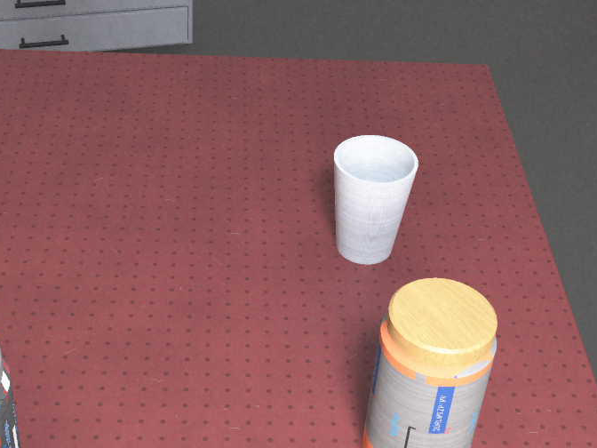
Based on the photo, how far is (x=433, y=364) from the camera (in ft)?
2.136

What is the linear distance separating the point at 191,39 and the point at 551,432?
197.4cm

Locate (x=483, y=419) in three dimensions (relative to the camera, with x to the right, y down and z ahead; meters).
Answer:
(0.134, 0.141, 0.783)

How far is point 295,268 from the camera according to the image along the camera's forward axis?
0.896 meters

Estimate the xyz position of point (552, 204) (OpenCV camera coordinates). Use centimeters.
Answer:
(51.6, -4.1, 221.2)

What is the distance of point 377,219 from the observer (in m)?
0.868

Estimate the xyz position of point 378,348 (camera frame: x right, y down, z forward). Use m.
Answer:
(0.051, 0.078, 0.686)

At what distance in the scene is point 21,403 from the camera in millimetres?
765

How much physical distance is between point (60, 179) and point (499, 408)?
43.7 cm

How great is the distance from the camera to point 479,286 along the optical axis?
2.933 feet

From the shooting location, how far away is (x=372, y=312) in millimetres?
861

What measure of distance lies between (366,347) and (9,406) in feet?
0.940

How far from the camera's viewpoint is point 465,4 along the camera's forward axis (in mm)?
2859

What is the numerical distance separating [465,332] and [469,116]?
47.5cm

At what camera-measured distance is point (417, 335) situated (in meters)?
0.652

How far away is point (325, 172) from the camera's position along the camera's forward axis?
1.002m
